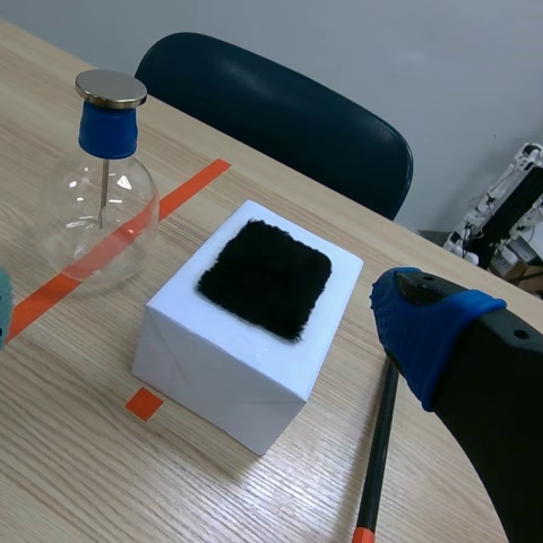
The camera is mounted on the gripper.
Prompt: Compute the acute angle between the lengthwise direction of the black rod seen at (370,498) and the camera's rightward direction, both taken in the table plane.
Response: 69 degrees.

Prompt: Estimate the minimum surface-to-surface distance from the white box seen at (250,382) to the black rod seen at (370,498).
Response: 6.1 cm.

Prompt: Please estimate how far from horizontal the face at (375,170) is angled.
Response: 55 degrees.

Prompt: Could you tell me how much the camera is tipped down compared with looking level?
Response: 41 degrees.

